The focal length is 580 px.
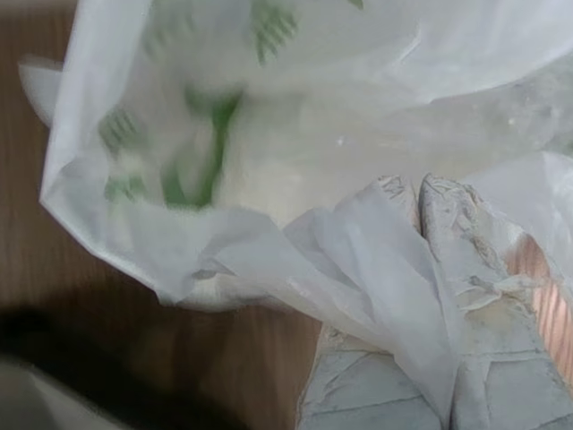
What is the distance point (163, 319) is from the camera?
64.9 centimetres

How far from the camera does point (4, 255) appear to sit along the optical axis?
0.663m

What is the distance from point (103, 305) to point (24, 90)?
0.243 metres

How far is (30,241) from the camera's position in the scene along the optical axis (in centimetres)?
66.0

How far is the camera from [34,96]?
65.8 cm

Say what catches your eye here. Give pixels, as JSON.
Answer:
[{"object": "trash bag", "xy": [434, 82]}]

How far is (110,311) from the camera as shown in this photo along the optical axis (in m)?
0.654

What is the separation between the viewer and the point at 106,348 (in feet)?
2.152

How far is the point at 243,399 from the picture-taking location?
645 mm

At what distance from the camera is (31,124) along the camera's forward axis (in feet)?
2.161

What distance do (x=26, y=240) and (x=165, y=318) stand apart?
0.169m

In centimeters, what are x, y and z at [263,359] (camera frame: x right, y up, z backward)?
(-2.4, -16.0, -64.2)

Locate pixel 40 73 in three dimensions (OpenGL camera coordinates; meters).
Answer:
(-0.257, 0.149, -0.654)
